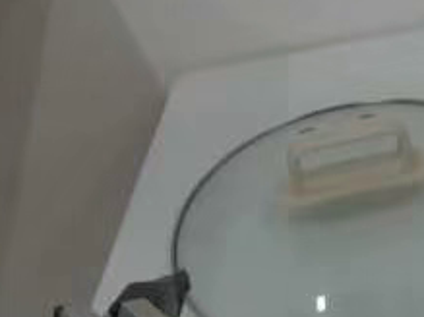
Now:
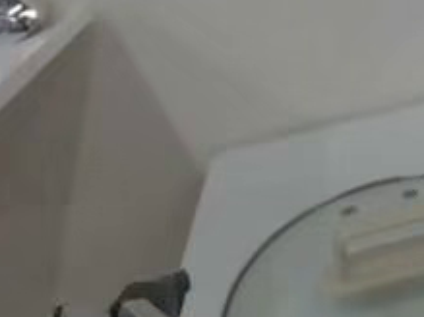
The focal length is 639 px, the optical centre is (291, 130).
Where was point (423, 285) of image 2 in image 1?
[374, 203]
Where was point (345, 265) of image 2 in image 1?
[298, 179]
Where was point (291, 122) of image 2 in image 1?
[255, 47]
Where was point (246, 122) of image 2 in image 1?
[211, 45]
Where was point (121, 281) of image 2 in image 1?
[80, 199]
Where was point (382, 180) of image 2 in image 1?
[341, 105]
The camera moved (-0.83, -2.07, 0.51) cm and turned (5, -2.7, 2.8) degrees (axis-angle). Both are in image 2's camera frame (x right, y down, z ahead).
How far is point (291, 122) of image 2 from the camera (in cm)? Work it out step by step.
Match in image 1: (255, 47)
Lens distortion: small
Corrected for the turn = (255, 47) rotated by (-5, 2.7, -2.8) degrees = (283, 104)
Shift in y = 104 - 122 = -18 px
Pixels from centre = 104 - 130 = -26 px
Depth = (focal length * move down - pixels from centre * move ahead) / shift = (639 * (-2.07) - (-26) * 0.51) / (-18) = (-1322.73 - (-13.26)) / (-18) = -1309.47 / (-18) = 72.7 cm
